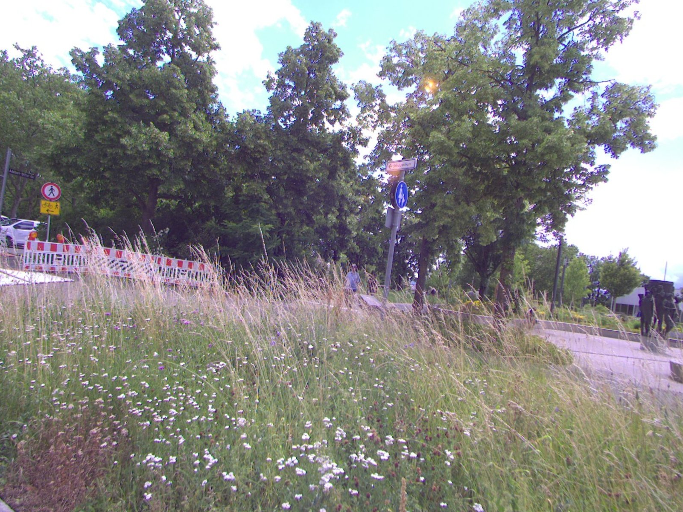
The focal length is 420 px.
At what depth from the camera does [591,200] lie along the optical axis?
24.8m

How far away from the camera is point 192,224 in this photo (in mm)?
20307

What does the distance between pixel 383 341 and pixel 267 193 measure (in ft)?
49.0

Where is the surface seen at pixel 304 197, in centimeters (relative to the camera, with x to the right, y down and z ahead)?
(-168, -248, 1881)

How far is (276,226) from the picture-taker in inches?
744

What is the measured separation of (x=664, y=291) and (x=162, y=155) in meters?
23.3

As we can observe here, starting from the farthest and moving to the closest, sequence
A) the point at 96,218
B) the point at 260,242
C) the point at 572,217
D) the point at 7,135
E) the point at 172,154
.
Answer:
the point at 7,135 > the point at 96,218 > the point at 260,242 > the point at 172,154 > the point at 572,217

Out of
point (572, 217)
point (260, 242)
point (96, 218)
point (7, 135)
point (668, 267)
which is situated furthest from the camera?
point (668, 267)

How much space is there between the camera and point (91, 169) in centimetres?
1907

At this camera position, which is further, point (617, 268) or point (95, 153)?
point (617, 268)

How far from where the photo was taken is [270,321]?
5.88m

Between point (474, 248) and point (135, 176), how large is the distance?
20.3 m

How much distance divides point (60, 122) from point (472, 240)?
23.4 meters

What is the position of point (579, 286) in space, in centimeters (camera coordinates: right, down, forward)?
(2397, 303, 4281)

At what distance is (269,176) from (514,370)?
46.6ft

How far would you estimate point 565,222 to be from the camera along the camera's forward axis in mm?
12803

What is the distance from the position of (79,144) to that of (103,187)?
3330 millimetres

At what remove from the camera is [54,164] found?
51.3 feet

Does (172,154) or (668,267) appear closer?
(172,154)

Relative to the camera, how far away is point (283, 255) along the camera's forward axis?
1864 cm

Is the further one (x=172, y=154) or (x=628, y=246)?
(x=628, y=246)

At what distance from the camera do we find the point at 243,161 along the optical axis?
672 inches

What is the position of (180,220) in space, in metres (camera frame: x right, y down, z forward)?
(-7.44, -1.56, 19.38)
